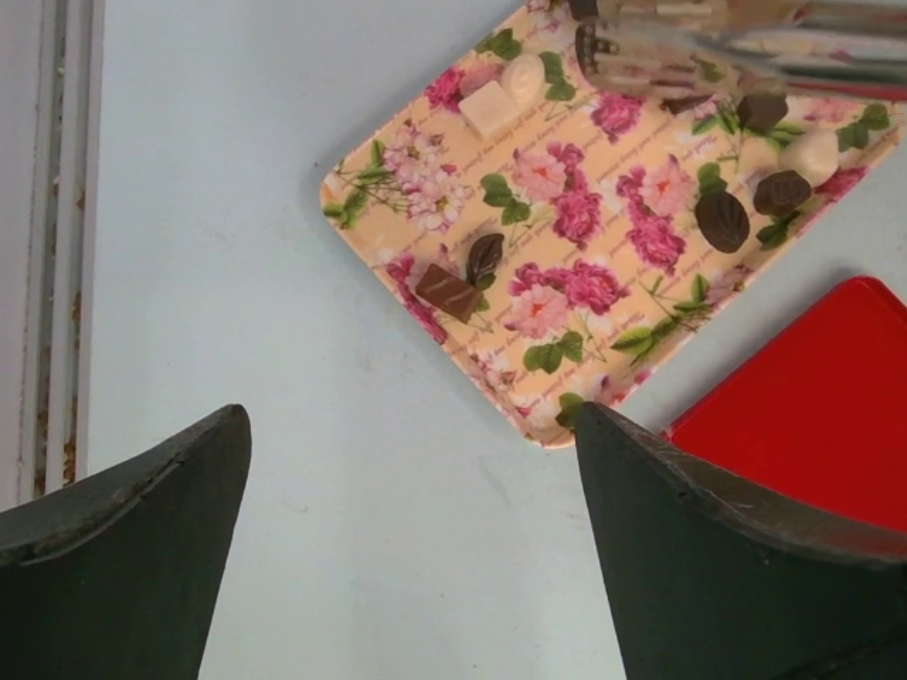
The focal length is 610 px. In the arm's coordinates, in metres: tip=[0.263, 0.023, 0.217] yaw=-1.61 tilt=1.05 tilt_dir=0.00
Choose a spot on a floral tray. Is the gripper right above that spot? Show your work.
Floral tray: pixel (611, 306)
Where the gripper would land: (441, 430)
Offset right in the image ≈ 0.100 m
Offset up in the image ≈ 0.071 m
Image right, in the arm's axes = (cos(yaw), sin(yaw)) = (cos(-1.61), sin(-1.61)) = (-0.039, -0.999)
Image up, in the arm's axes = (-sin(yaw), cos(yaw)) = (0.999, -0.039)
Move = offset right × image right + offset up × image up = 0.100 × (-0.039, -0.999) + 0.071 × (0.999, -0.039) = (0.067, -0.103) m
Target = tip + move = (0.263, 0.023) + (0.067, -0.103) = (0.330, -0.080) m
Length of the move = √(0.067² + (-0.103)²) = 0.123 m
Lined up (within 0.02 m)? 0.123 ≥ 0.02, so no
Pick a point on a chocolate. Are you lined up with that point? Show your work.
Chocolate: pixel (724, 220)
Where the gripper would land: (441, 430)
Offset right in the image ≈ 0.164 m
Offset up in the image ≈ 0.117 m
Image right, in the arm's axes = (cos(yaw), sin(yaw)) = (cos(-1.61), sin(-1.61)) = (-0.039, -0.999)
Image up, in the arm's axes = (-sin(yaw), cos(yaw)) = (0.999, -0.039)
Move = offset right × image right + offset up × image up = 0.164 × (-0.039, -0.999) + 0.117 × (0.999, -0.039) = (0.110, -0.168) m
Target = tip + move = (0.263, 0.023) + (0.110, -0.168) = (0.373, -0.145) m
Length of the move = √(0.110² + (-0.168)²) = 0.201 m
Lined up (within 0.02 m)? 0.201 ≥ 0.02, so no
